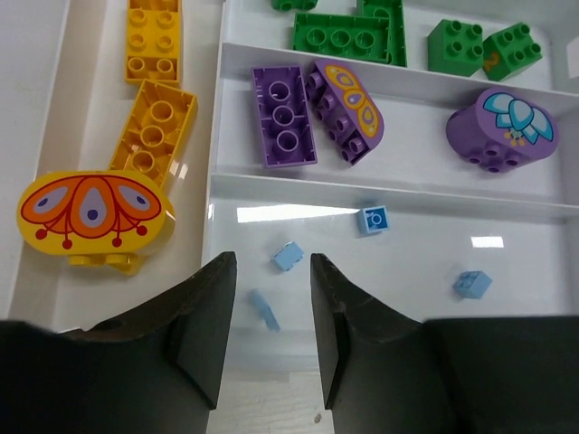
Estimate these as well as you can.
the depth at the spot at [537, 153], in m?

Somewhere near 0.229 metres.

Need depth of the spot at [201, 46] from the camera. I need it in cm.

23.5 centimetres from the camera.

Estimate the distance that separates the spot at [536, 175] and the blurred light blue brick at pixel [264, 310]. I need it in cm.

My estimate is 22.5 centimetres.

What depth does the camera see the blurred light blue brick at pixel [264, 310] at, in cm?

Its depth is about 21.6 centimetres.

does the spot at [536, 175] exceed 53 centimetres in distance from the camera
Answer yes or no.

No.

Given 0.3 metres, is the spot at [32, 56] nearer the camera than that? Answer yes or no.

Yes.

